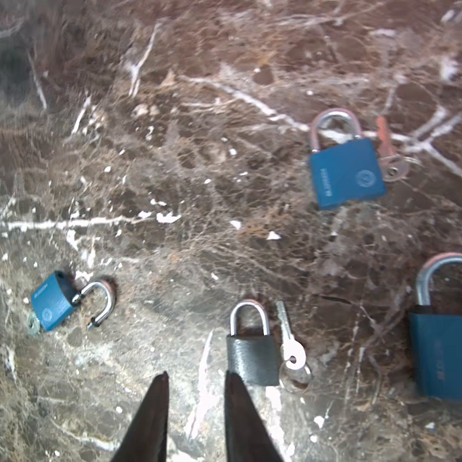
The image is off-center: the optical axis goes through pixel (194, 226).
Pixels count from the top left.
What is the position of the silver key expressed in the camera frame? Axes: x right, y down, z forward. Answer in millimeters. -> (65, 68, 169)
